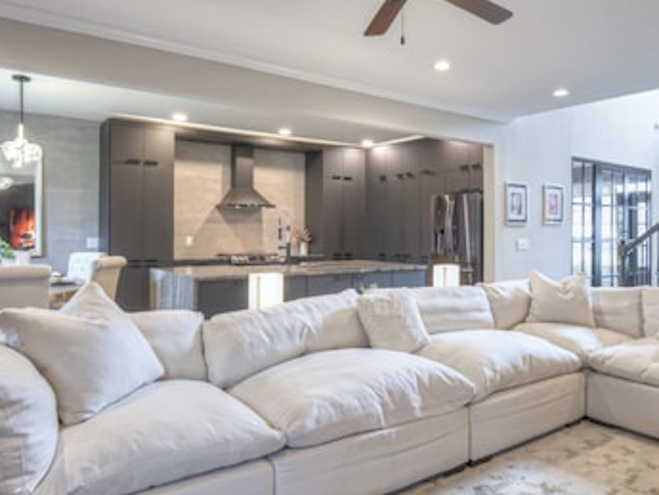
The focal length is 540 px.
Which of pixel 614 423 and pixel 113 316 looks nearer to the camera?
pixel 113 316

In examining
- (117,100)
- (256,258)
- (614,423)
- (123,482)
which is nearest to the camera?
(123,482)

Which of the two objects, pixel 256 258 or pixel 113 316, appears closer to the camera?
pixel 113 316

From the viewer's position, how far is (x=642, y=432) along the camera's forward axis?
122 inches

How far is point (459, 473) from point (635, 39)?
325 centimetres

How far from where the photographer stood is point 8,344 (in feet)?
7.56

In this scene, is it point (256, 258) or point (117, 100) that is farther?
point (256, 258)

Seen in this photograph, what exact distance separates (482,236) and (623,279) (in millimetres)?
1696

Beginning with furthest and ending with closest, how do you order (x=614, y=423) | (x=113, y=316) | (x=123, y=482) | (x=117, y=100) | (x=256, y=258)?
(x=256, y=258), (x=117, y=100), (x=614, y=423), (x=113, y=316), (x=123, y=482)

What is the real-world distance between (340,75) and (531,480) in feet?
12.2

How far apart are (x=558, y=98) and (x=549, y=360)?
3371 millimetres

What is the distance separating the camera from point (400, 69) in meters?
4.72

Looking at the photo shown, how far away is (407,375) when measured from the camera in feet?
8.79

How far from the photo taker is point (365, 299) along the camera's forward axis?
3313mm

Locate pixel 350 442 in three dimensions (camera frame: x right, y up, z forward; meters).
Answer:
(0.11, -0.85, 2.40)

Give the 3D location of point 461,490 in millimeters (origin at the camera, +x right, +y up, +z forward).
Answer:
(658, -1185, 2606)

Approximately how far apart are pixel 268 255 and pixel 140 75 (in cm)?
435

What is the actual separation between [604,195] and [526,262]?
2.47m

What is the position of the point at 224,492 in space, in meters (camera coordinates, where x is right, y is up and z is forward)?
(-0.37, -0.91, 2.12)

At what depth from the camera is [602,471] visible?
2.70 m

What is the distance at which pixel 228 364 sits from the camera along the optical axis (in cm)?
280

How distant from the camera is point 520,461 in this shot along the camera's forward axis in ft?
9.47

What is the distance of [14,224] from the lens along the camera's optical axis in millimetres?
6732
